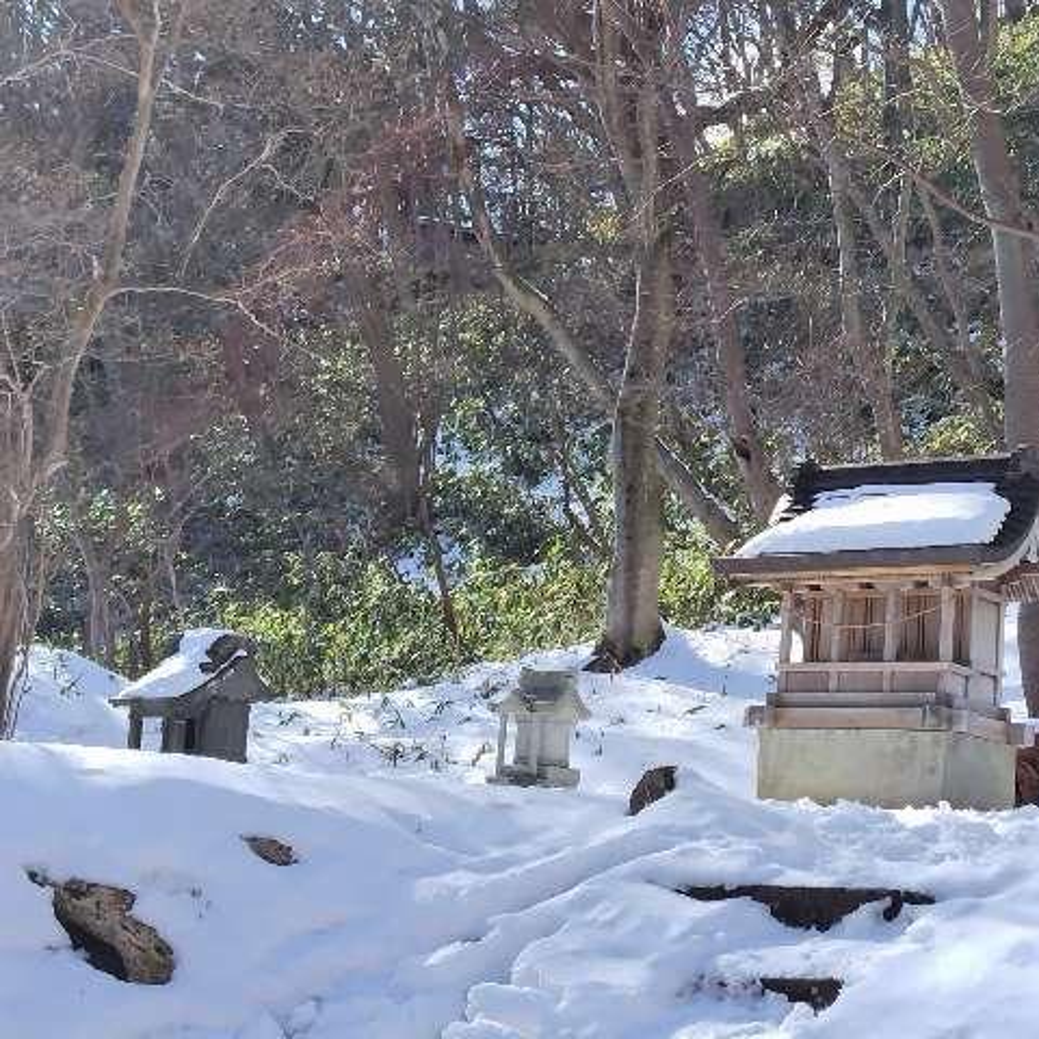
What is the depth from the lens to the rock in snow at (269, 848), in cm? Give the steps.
Opposite edges: (244, 843), (297, 856)
Actual size parallel to the image plane ≈ 29.9 cm
Size in the image = sqrt((297 - 244)^2 + (856 - 843)^2) = 55 px
Focal length ≈ 1740 px
Distance from the camera = focal length * actual size / size in the image = 1740 * 29.9 / 55 = 945.9 cm
